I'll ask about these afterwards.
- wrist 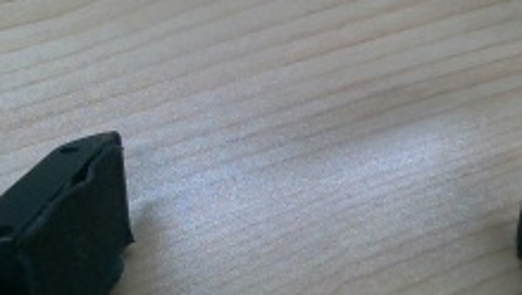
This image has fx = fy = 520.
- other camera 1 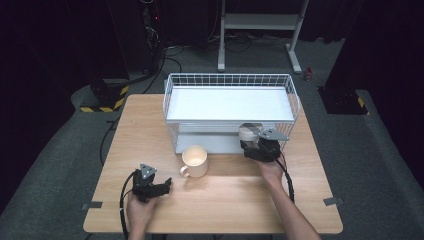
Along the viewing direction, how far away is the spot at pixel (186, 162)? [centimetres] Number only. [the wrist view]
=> 11.1
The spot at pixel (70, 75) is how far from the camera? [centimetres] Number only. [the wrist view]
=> 12.2
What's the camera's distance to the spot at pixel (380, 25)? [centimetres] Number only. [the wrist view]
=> 12.8
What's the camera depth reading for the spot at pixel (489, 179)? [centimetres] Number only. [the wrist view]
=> 10.8
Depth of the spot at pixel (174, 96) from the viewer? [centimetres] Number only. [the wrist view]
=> 11.9
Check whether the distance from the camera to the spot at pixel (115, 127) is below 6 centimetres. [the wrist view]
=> No
